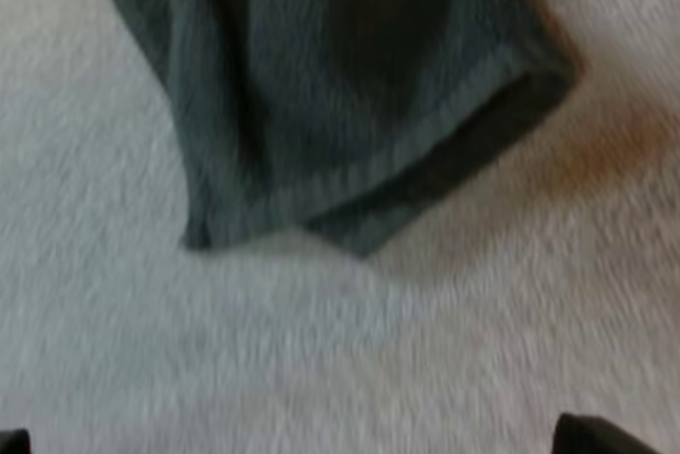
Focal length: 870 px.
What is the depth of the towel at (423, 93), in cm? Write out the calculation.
True size ~ 14.8 cm
Opposite edges: (167, 93), (565, 93)
Size in the image = 565 - 167 = 398 px
Distance from the camera = focal length * true size / size in the image = 870 * 14.8 / 398 = 32.4 cm
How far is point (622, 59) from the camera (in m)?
0.276
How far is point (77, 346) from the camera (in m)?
0.359
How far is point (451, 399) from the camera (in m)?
0.285
